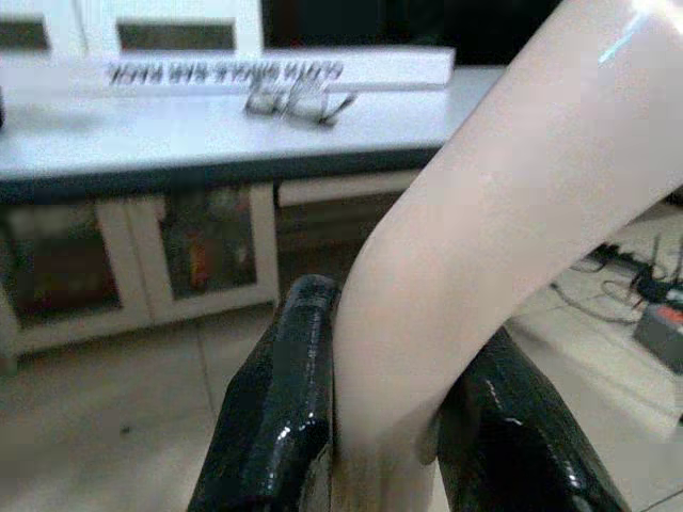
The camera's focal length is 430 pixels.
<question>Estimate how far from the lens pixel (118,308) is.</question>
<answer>around 102.4 centimetres</answer>
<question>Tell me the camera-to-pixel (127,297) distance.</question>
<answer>around 101.0 centimetres</answer>
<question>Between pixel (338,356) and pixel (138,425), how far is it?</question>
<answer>around 94.8 centimetres</answer>
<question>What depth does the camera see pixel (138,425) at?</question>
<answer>around 85.5 centimetres</answer>
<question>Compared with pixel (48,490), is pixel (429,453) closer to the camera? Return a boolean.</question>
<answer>true</answer>
